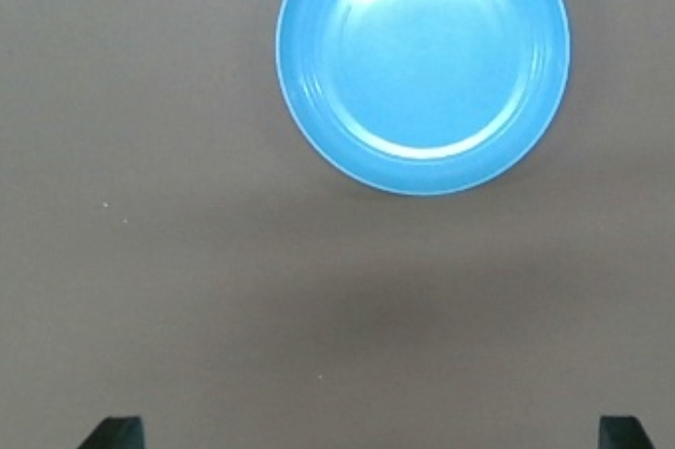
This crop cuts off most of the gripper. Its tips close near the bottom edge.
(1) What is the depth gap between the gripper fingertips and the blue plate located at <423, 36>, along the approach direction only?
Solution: Around 37.9 centimeters forward.
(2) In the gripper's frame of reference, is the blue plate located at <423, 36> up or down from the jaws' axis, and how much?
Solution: It's 10.3 centimeters up.
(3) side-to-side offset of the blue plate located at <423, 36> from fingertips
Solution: Just about 1.0 centimeters to the right.
